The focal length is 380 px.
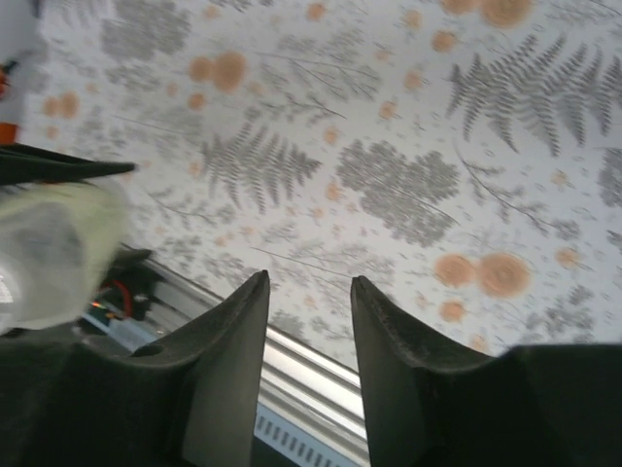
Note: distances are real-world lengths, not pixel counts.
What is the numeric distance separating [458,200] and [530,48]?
0.466 feet

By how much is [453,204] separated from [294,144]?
17.6 centimetres

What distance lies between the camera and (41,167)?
0.210 m

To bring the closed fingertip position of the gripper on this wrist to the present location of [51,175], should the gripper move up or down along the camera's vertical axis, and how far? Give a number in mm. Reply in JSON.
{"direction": "up", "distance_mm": 51}

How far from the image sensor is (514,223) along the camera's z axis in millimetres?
334

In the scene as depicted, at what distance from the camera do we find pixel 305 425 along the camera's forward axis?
420 millimetres

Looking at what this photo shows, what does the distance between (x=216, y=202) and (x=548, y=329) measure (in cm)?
36.5

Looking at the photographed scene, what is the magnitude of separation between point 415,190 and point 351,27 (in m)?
0.179

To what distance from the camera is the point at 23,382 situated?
0.107 feet

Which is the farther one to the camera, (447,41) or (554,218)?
(447,41)

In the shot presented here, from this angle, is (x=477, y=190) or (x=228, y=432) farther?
(x=477, y=190)

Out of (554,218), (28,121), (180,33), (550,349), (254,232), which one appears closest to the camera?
(550,349)

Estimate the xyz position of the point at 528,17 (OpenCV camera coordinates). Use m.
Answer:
(0.185, -0.184, 0.325)

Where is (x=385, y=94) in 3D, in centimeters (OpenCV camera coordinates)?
(7.1, -13.5, 37.5)

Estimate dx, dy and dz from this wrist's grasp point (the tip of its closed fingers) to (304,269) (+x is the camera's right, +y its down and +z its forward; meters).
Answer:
(-0.007, 0.021, 0.266)

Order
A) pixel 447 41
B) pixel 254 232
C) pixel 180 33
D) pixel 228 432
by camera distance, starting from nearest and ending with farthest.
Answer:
pixel 228 432 → pixel 447 41 → pixel 254 232 → pixel 180 33

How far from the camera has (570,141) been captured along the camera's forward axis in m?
0.316

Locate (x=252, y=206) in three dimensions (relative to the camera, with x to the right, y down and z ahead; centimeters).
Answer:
(-7.0, -2.9, 43.9)

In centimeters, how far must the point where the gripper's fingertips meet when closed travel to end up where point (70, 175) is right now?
16.5

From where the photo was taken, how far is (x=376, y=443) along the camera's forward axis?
0.090m

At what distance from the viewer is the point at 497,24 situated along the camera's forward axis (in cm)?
33.4

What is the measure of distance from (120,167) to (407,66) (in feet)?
0.895

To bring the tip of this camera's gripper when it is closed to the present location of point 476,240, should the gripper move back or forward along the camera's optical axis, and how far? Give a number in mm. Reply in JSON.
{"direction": "forward", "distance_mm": 197}

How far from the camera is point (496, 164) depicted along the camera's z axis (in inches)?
13.31

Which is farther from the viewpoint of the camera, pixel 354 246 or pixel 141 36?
pixel 141 36

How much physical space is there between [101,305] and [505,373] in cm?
59.8

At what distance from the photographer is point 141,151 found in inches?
19.82
